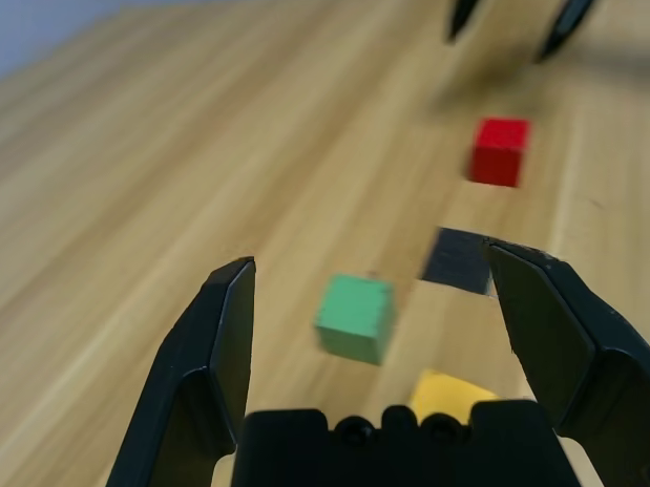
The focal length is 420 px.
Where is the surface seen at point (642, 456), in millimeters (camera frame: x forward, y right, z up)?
(69, 53, -36)

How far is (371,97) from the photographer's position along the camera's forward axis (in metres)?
0.472

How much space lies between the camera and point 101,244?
39.3cm

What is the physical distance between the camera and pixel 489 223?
1.062 feet

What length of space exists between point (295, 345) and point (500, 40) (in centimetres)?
44.5

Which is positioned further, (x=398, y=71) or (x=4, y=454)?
(x=398, y=71)

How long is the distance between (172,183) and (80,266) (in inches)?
4.72

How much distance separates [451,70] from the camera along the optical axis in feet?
1.562

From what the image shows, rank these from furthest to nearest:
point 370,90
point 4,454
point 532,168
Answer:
point 370,90, point 532,168, point 4,454

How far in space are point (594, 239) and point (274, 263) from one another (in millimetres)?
239

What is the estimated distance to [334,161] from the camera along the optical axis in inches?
16.14

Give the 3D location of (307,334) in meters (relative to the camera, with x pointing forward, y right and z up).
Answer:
(0.297, -0.013, -0.065)

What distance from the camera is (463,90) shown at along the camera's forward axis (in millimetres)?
444

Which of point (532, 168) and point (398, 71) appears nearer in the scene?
point (532, 168)

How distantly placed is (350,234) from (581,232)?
0.564 ft

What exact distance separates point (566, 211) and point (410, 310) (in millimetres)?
146

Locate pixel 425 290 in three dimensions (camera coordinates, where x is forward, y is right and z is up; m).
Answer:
(0.300, 0.073, -0.034)

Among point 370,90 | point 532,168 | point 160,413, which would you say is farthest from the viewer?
point 370,90

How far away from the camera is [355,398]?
259 millimetres

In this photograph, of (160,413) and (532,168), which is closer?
(160,413)

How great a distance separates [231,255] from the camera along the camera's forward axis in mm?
357

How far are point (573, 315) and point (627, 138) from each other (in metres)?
0.360

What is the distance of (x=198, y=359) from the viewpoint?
0.074 metres
